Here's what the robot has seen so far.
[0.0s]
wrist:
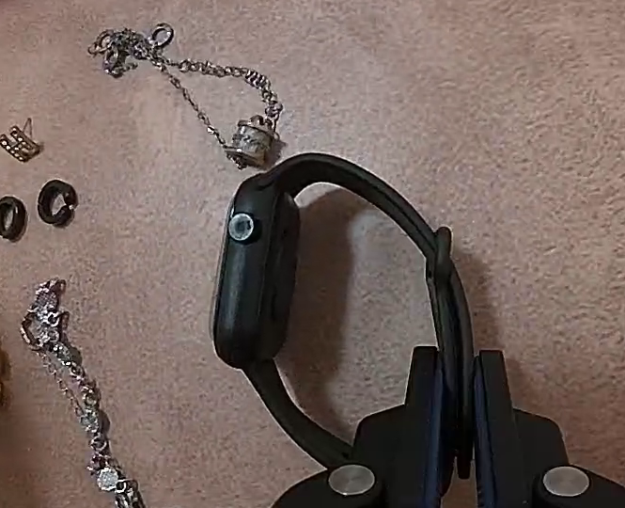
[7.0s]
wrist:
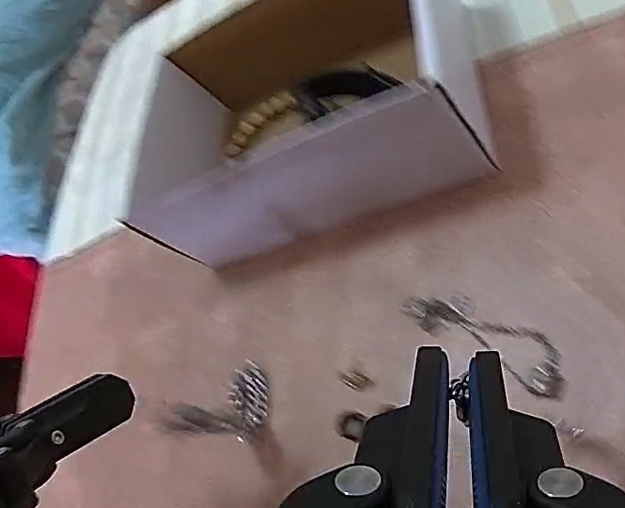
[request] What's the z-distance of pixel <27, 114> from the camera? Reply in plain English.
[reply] In this image, the depth of pixel <27, 114> is roughly 55.2 centimeters.
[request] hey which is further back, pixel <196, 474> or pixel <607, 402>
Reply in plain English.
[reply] Of pixel <196, 474> and pixel <607, 402>, the one sitting further away is pixel <196, 474>.
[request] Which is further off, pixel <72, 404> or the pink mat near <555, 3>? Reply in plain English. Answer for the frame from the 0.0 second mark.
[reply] Between pixel <72, 404> and the pink mat near <555, 3>, the object deeper in the scene is pixel <72, 404>.
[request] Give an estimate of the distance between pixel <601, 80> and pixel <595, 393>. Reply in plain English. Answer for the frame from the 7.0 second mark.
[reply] The straight-line distance between pixel <601, 80> and pixel <595, 393> is 14.5 centimeters.
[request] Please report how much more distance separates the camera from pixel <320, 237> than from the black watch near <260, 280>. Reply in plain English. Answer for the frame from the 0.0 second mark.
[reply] From the viewpoint, pixel <320, 237> is farther than the black watch near <260, 280> by approximately 2.6 centimeters.
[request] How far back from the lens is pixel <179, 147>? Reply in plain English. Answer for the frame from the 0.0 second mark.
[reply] Relative to the camera, pixel <179, 147> sits at a depth of 15.6 centimeters.
